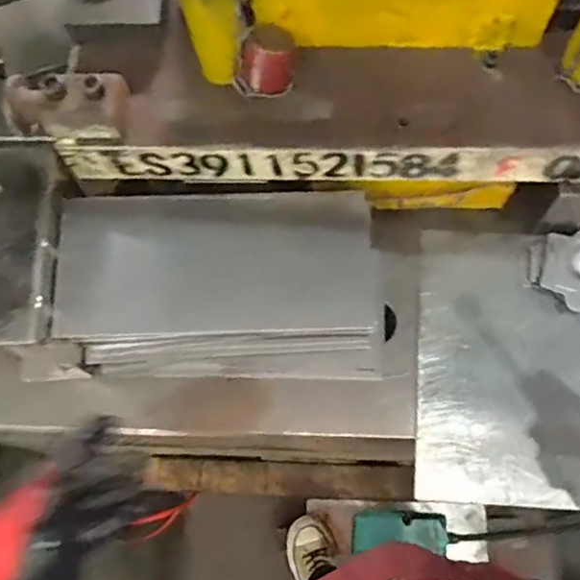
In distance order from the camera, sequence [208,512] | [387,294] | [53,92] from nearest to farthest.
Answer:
[53,92]
[387,294]
[208,512]

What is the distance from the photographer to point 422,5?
48.0 centimetres

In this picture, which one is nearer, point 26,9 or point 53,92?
point 53,92

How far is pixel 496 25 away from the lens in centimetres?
48.3

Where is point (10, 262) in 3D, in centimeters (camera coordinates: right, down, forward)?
(-21.3, -2.0, 46.3)

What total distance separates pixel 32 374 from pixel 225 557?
84.1cm

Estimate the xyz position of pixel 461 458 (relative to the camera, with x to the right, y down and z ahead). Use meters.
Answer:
(0.155, 0.153, 0.517)

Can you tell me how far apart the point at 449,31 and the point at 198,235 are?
0.271 m

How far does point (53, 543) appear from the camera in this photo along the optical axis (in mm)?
350

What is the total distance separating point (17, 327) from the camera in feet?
1.502

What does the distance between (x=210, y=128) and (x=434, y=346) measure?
27.9 centimetres

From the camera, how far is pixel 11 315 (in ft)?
1.498

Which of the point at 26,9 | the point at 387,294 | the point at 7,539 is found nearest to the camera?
the point at 7,539

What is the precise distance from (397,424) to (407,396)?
2.8 centimetres

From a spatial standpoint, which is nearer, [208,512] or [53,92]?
[53,92]

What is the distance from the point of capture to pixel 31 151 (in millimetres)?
496

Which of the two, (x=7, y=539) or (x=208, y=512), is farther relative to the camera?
(x=208, y=512)

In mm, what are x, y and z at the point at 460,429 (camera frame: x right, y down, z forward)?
(157, 129, 526)

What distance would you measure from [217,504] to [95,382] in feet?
2.643

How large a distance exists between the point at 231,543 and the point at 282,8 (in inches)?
42.89

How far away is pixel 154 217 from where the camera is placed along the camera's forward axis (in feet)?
1.659

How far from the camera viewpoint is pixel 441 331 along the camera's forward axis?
0.555 meters

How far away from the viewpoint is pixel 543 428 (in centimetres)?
51.9
